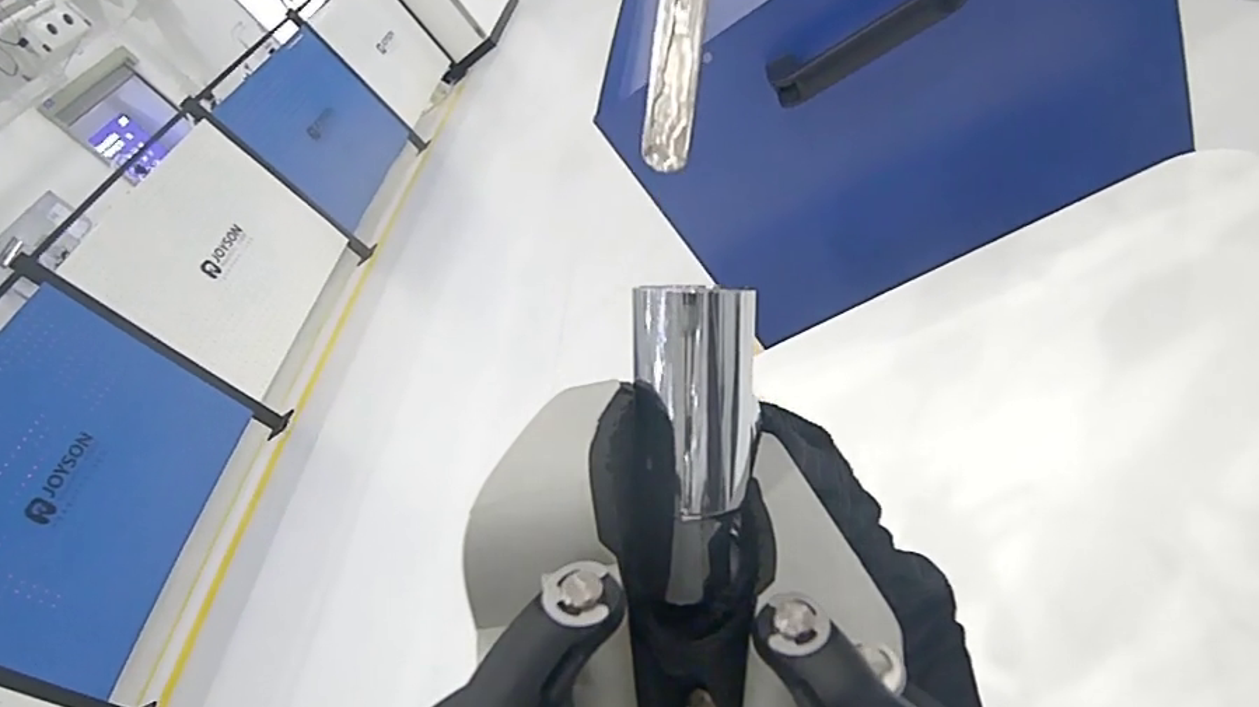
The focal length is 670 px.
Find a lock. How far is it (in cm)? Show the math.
Position in the image: (692, 402)
Edge pixels: (692, 286), (698, 520)
Size in pixels = sqrt((698 - 692)**2 + (520 - 286)**2) = 234 px
True size ~ 3.8 cm
Depth = focal length * true size / size in pixels = 670 * 3.8 / 234 = 10.9 cm
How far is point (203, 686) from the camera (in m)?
2.20
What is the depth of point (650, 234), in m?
2.14
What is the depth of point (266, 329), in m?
3.35
